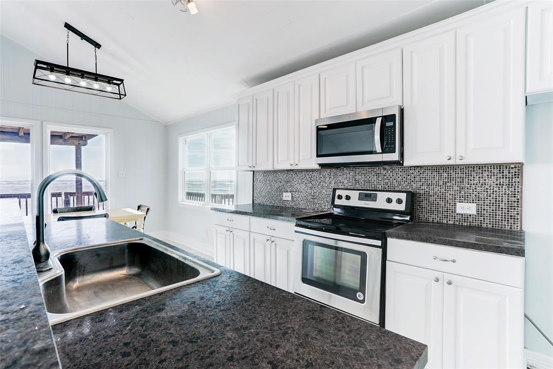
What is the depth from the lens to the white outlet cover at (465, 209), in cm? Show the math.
Edges: (456, 207), (476, 209)
Physical size across the line of sight ~ 15.5 cm
Size in pixels = sqrt((476 - 456)**2 + (209 - 207)**2) = 20 px
Focal length ~ 270 px
Distance = focal length * physical size / size in pixels = 270 * 15.5 / 20 = 209.2 cm
